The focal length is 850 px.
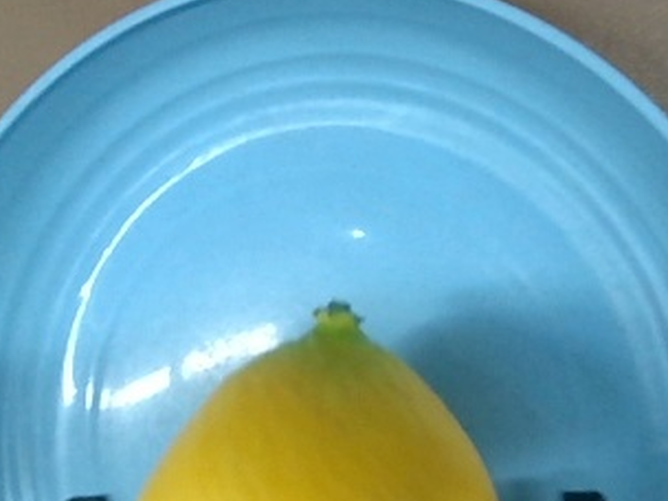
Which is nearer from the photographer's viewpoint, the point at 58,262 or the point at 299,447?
the point at 299,447

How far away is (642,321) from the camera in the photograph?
162mm

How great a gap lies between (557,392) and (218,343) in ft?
0.254

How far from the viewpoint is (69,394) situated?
0.692ft

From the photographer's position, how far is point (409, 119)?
18.0 cm

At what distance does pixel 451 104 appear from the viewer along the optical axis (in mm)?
174

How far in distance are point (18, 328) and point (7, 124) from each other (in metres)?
0.049

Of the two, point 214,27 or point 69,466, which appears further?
point 69,466

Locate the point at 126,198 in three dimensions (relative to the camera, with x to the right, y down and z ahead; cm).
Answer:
(-4.9, -1.3, 20.6)

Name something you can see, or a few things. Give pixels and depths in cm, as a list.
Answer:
- blue plate (346, 154): 18.8 cm

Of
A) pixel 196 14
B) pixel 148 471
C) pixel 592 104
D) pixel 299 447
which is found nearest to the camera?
pixel 299 447

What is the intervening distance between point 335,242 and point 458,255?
0.028 m

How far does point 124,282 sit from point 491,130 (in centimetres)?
9.6

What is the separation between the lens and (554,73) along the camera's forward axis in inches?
6.26

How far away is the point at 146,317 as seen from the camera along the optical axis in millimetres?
207

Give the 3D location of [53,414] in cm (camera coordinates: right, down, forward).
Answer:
(-6.7, 3.9, 21.1)

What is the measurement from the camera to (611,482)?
0.542ft

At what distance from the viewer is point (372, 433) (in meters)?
0.129
